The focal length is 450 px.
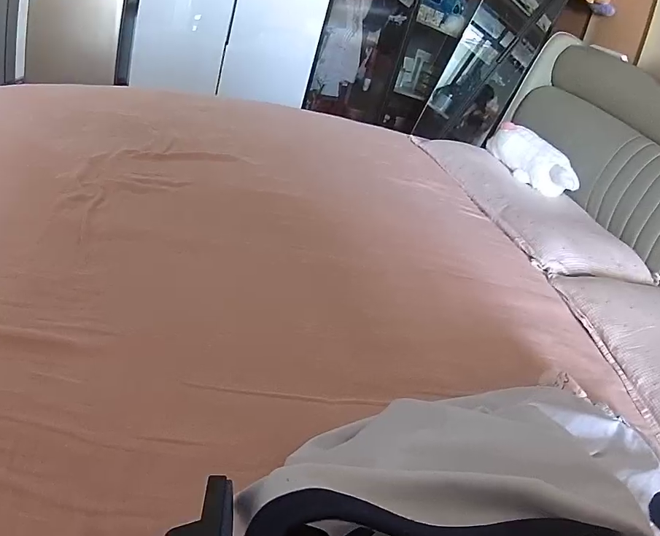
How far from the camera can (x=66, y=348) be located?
0.314m

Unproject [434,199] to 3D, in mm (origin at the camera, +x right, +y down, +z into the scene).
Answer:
(219, -148, 918)

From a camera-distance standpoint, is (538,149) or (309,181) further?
(538,149)

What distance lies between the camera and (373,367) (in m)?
0.418

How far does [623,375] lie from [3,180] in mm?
989

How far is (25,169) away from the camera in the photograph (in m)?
0.555

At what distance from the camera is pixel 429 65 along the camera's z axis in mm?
2040

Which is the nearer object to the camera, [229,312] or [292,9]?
[229,312]

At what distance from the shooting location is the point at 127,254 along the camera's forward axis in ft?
1.458

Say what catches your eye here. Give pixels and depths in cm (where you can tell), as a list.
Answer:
- pink bed (104, 281): 39.8 cm
- pale grey garment (456, 470)
- dark navy waistband (434, 529): 10.7 cm
- white plush toy (534, 164): 115.2 cm

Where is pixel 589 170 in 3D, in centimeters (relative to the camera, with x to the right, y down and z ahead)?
(74.9, -31.8, 112.0)

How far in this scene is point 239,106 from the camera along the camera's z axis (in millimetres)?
1113

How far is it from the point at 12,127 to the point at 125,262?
1.788ft

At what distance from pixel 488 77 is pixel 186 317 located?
220.4cm

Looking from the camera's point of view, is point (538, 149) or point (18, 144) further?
point (538, 149)

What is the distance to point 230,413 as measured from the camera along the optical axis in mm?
317

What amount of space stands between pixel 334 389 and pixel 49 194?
0.447 meters

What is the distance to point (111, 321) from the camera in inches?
14.07
